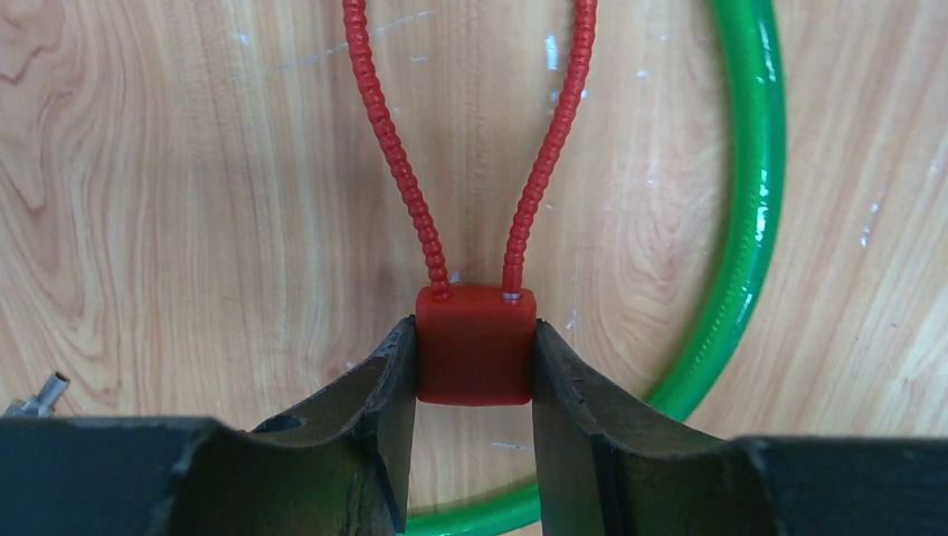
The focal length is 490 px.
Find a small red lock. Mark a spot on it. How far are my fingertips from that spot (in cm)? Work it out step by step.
Where the fingertips would meet: at (478, 329), depth ≈ 14.9 cm
Small red lock: at (475, 326), depth ≈ 13.2 cm
Forward = object depth − fingertip depth = 13.2 − 14.9 = -1.7 cm
Right of the fingertips ≈ 0.0 cm
Down from the fingertips ≈ -0.3 cm
Total distance = √(forward² + right² + down²) = √((-1.7)² + 0.0² + (-0.3)²) = 1.7 cm
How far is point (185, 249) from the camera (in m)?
0.157
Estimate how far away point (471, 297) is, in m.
0.135
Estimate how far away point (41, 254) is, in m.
0.162
